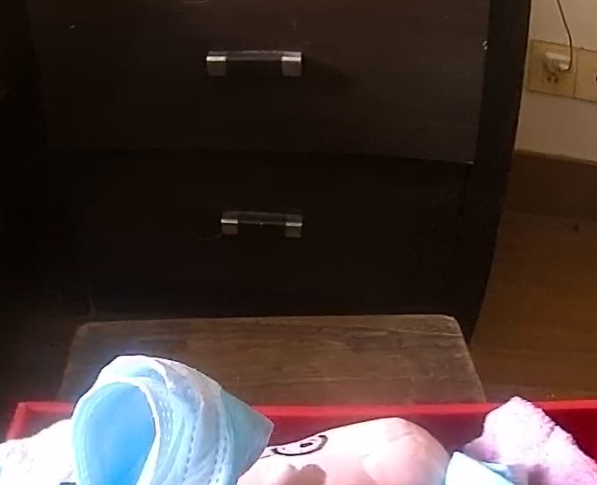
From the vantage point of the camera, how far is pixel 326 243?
72.8 cm

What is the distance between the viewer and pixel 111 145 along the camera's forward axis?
2.211 feet

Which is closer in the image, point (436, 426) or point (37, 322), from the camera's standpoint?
point (436, 426)

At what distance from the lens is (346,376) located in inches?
15.80

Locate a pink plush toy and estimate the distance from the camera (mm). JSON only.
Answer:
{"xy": [356, 469], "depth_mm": 207}

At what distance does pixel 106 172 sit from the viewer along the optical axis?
2.279 feet

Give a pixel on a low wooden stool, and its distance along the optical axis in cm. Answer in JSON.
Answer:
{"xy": [268, 356], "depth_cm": 41.4}

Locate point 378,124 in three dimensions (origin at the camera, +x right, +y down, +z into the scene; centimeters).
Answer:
(8.2, -11.8, 64.5)

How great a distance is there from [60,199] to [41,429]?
0.510 metres

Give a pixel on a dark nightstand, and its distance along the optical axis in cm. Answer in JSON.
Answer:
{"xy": [268, 111], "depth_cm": 64.4}

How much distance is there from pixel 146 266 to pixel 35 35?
0.298 meters

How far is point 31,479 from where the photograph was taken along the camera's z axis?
198mm

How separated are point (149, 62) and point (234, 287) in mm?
280

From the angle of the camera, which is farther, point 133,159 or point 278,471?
point 133,159

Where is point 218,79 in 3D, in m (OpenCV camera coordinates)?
(-0.073, -0.161, 0.630)

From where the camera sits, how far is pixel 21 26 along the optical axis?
2.000 ft

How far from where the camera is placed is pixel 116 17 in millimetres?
601

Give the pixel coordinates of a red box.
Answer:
(562,412)

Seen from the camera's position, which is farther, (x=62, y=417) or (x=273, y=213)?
(x=273, y=213)

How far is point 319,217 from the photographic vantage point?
71.1cm

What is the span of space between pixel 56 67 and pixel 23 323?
0.296 meters
